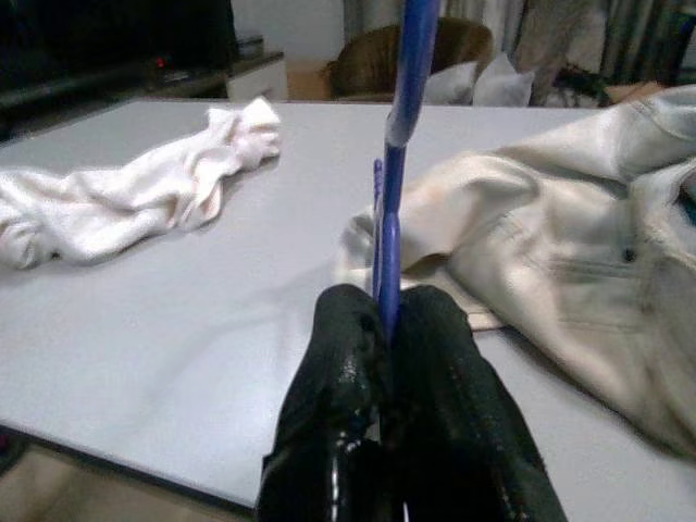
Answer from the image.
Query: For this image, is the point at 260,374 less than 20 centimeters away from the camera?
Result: No
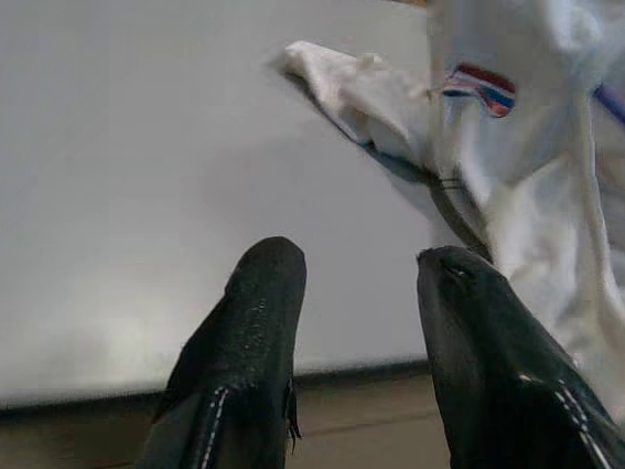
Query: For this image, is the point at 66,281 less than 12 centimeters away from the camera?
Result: No
